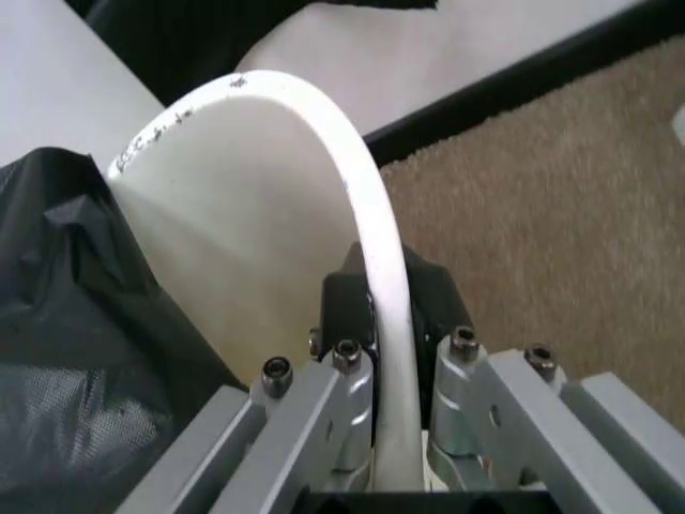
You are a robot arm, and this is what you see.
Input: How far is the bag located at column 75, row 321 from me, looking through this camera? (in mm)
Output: 141
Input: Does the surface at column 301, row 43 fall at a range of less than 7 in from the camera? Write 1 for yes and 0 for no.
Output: 0
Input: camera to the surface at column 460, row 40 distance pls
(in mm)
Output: 394
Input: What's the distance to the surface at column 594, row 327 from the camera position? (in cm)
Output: 34.0
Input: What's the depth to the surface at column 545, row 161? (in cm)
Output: 41.4
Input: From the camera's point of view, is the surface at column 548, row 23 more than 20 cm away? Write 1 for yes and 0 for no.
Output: 1
